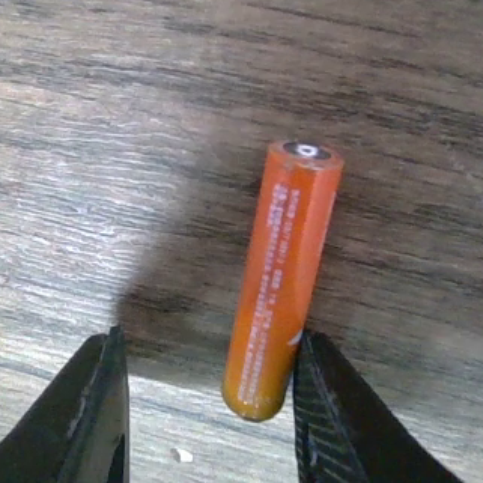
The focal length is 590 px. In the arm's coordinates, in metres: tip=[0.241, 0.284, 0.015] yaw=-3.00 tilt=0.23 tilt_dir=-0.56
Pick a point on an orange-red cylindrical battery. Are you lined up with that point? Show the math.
Orange-red cylindrical battery: pixel (304, 172)
Going straight down, the gripper lands at: (235, 369)
Error right in the picture ≈ 0.010 m
Error up in the picture ≈ 0.037 m
Picture right, in the arm's axes = (cos(yaw), sin(yaw)) = (cos(-3.00), sin(-3.00)) = (-0.990, -0.141)
Picture up, in the arm's axes = (-sin(yaw), cos(yaw)) = (0.141, -0.990)
Move = error right · picture right + error up · picture up = 0.010 · (-0.990, -0.141) + 0.037 · (0.141, -0.990) = (-0.005, -0.038) m
Goal = tip + move = (0.241, 0.284) + (-0.005, -0.038) = (0.236, 0.246) m
Distance to move = √((-0.005)² + (-0.038)²) = 0.038 m
Lined up (within 0.02 m)? 0.038 ≥ 0.02, so no
